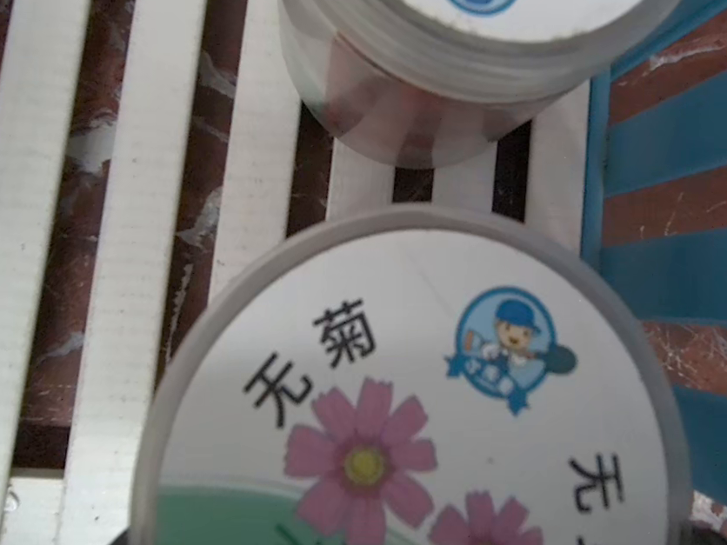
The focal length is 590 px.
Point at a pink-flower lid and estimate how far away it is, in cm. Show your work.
Position in the image: (410, 515)
Edges: (136, 471), (687, 468)
Size in pixels = √((687 − 136)² + (471 − 468)²) = 551 px
Actual size ≈ 8.2 cm
Distance from the camera = focal length × actual size ÷ size in pixels = 590 × 8.2 ÷ 551 = 8.8 cm
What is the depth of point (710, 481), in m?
0.13
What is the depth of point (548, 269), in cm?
9.4
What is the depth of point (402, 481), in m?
0.08
